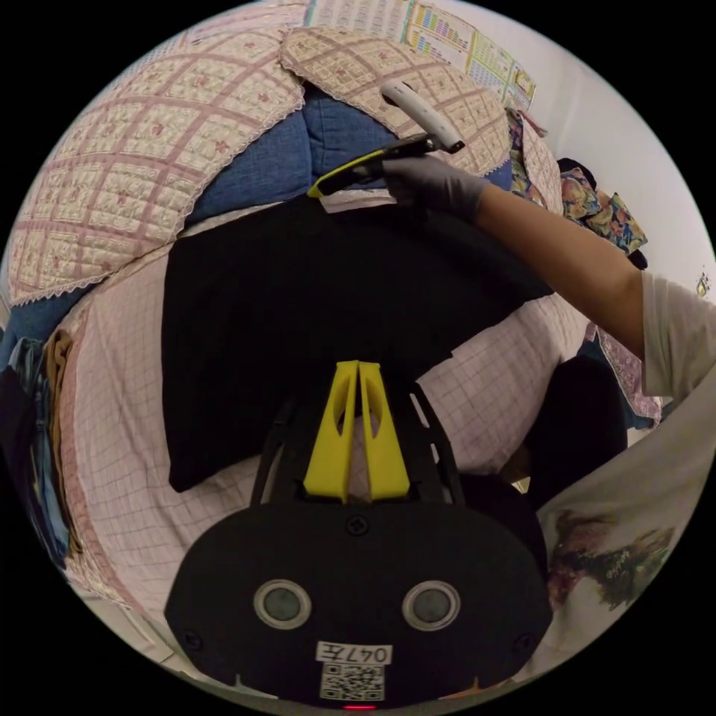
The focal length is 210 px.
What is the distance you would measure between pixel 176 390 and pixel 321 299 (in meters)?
0.27

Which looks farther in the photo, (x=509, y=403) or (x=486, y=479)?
(x=509, y=403)

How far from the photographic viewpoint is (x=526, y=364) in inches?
14.81

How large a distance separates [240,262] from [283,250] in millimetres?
88

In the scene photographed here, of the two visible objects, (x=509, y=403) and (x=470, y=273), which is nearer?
(x=509, y=403)

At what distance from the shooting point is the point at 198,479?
19.1cm

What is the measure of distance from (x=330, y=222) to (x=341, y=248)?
11.5 cm

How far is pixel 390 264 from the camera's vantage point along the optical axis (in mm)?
387

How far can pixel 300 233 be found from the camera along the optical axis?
1.310 ft

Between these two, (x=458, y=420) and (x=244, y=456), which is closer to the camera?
(x=244, y=456)

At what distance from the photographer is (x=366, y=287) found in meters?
0.35

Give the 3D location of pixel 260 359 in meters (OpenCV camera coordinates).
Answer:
(-0.136, -0.006, 0.270)

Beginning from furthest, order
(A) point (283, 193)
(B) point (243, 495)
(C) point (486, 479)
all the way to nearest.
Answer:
1. (A) point (283, 193)
2. (C) point (486, 479)
3. (B) point (243, 495)

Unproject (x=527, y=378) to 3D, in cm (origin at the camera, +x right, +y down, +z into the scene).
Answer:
(35.7, 3.1, 36.3)

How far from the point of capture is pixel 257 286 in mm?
322

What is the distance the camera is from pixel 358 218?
450 mm

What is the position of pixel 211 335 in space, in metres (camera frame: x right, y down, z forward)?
(-0.228, -0.043, 0.274)

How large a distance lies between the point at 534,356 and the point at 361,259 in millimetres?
445

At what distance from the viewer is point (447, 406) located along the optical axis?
30.0 cm

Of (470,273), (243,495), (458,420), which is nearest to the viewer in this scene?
(243,495)

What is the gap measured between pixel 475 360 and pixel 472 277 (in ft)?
0.68

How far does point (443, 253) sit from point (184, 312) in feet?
1.80

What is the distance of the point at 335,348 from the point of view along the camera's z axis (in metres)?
0.29
